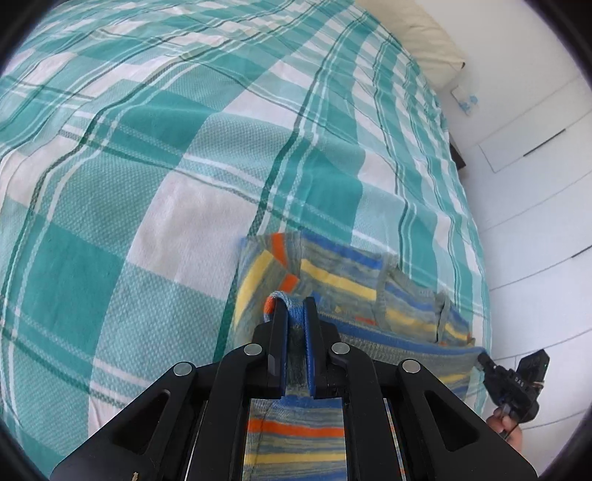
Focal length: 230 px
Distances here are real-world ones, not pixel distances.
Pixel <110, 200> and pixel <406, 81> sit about 113.4 centimeters from each other.
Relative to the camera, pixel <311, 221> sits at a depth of 19.5 centimeters.
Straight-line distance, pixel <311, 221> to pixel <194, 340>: 13.2 centimeters.
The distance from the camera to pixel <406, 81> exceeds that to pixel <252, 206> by 56.2 centimeters.
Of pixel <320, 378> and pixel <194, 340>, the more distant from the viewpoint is pixel <194, 340>.
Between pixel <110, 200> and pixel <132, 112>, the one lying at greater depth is pixel <132, 112>.
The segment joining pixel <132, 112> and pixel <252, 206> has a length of 14.2 centimeters.
